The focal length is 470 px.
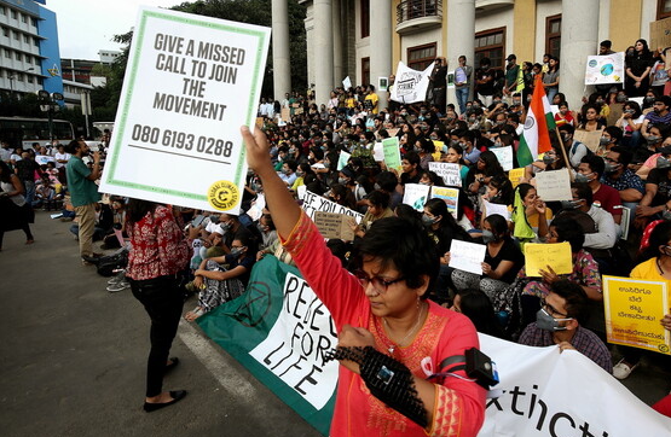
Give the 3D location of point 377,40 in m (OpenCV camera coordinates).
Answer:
(1.56, -6.58, 17.34)

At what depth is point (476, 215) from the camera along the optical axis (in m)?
6.92

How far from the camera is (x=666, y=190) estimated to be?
544 centimetres

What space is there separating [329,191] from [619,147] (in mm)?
4264

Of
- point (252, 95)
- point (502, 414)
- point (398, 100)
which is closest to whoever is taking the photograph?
point (252, 95)

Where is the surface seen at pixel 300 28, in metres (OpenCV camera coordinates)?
(-3.05, -16.55, 40.97)

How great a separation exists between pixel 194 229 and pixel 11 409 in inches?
143

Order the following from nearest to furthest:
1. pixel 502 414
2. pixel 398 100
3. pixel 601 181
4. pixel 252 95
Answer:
pixel 252 95
pixel 502 414
pixel 601 181
pixel 398 100

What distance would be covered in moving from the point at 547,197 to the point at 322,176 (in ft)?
20.5

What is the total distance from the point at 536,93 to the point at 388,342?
5.94 m

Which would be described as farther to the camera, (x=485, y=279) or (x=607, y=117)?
(x=607, y=117)

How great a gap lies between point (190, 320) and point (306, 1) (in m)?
26.6

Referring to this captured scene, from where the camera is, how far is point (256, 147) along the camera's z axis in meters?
1.64

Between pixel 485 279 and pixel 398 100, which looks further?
pixel 398 100

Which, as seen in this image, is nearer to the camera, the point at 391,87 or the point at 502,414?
the point at 502,414

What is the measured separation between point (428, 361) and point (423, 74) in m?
13.6

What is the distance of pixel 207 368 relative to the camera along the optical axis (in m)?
4.52

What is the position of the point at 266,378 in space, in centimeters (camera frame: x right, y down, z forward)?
(-61, 143, 416)

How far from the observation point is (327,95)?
859 inches

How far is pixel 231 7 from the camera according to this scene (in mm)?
39990

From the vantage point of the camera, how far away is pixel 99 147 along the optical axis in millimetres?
25472

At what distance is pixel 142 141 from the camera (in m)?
2.04

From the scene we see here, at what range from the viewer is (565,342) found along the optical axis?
2.90 metres
